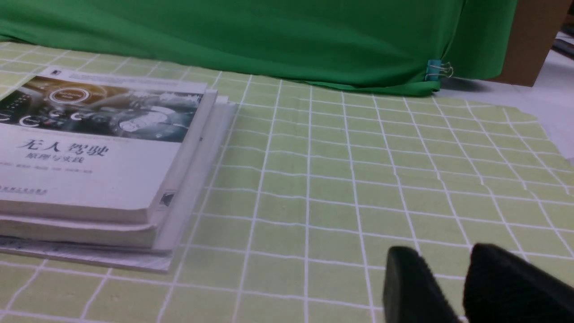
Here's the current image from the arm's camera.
**Question:** Not the pixel distance, the real one: how far is the point at [7, 100] from the point at [547, 25]?
**Answer:** 747 millimetres

**Question:** What's nearer the camera in this picture, the point at [497, 305] or the point at [115, 173]?
**Answer:** The point at [497, 305]

**Question:** How far off is the point at [74, 253] from the point at [115, 173]?
**Answer:** 78 millimetres

**Question:** What depth does the camera see the point at [74, 253] at?
**Answer:** 296 millimetres

**Question:** Give me the range from the camera to the point at [7, 100].
**Answer:** 420 millimetres

**Question:** Which is closer: the point at [547, 25], the point at [4, 296]?
**Answer:** The point at [4, 296]

**Question:** How far is the point at [431, 30] from me, looking through this camera?
**Answer:** 592 millimetres

